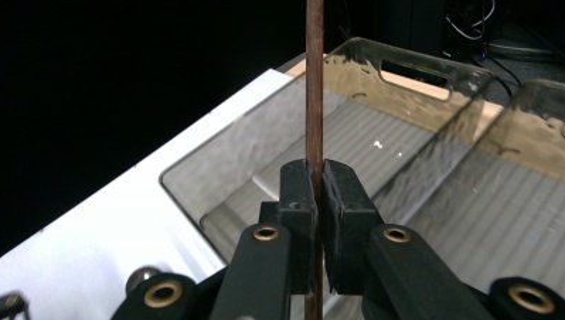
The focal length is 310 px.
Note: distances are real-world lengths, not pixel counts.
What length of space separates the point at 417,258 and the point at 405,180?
0.169 metres

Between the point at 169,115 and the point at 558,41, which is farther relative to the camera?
the point at 558,41

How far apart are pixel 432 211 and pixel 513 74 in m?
1.416

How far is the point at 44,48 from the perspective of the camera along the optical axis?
23.32 inches

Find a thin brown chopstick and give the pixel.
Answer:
[312, 77]

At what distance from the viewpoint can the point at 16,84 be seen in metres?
0.585

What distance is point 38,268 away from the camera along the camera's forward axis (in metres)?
0.326

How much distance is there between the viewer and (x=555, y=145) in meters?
0.253

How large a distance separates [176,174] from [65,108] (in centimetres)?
54.6

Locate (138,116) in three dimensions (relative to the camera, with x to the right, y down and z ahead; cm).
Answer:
(-36.2, -10.8, 77.2)

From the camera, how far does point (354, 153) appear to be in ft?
1.073

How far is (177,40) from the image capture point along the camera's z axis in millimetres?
770

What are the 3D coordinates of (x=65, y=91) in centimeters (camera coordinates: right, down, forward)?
(-45.5, -14.4, 64.3)

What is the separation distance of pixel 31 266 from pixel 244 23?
766 millimetres

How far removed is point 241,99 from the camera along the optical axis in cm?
44.9

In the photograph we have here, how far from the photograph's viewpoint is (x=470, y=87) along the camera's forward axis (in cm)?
27.4

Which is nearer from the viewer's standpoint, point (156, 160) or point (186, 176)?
point (186, 176)

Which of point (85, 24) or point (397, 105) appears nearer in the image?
point (397, 105)
